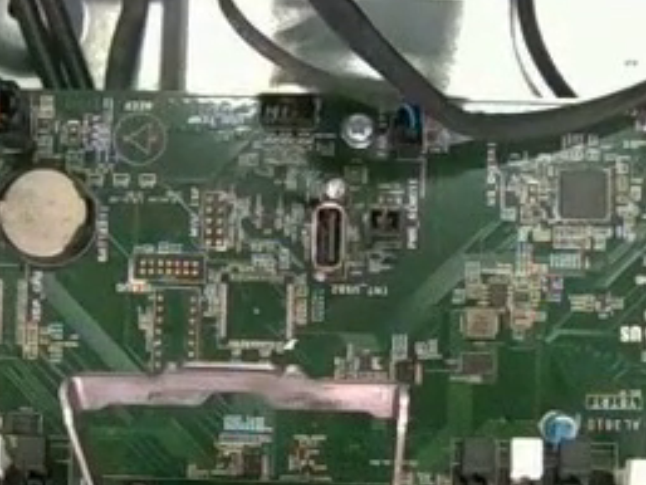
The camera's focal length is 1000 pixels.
1. Guess how far the cpu cover at (242, 388) is from the lens. [millimetres] Answer in JSON.
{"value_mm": 217}
2. Is the point at (282, 219) more distant from the camera than 100mm? Answer in JSON.
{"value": true}
3. how far away is the point at (129, 134) from the cpu cover at (242, 388)
[millimetres] Answer in JSON.
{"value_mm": 65}
4. Work out how far the point at (637, 144) is from the point at (476, 250). [millimetres] Answer in JSON.
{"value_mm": 44}
5. Judging from the image, how far is the point at (224, 109) from the point at (282, 219)? [millimetres] Answer in JSON.
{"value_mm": 29}
6. What's the spatial distance between the point at (483, 96) and the point at (56, 41)? [millimetres] Answer in JSON.
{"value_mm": 105}
7. Let me know the depth of the point at (224, 109). [millimetres] Answer in JSON.
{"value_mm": 236}
